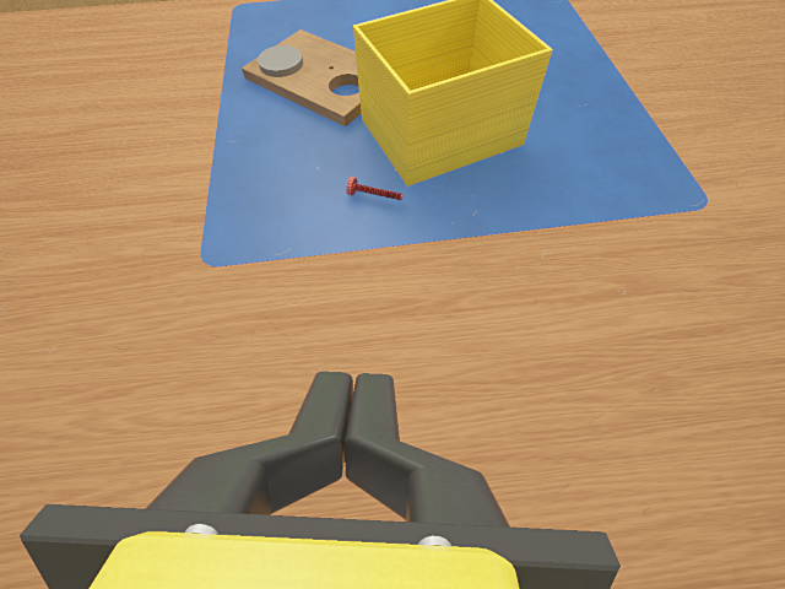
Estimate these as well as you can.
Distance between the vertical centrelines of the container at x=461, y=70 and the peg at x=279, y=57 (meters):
0.177 m
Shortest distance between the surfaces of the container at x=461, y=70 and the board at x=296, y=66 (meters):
0.006 m
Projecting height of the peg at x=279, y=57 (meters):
0.007 m
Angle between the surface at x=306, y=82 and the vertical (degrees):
90°
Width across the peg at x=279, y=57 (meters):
0.043 m
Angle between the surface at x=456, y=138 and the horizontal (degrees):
90°
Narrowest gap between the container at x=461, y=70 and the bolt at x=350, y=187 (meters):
0.016 m
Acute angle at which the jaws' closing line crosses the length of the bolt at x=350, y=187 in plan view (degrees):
15°
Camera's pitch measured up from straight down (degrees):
31°
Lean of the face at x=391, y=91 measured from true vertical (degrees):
0°
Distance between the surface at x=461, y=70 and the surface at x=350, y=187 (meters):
0.169 m
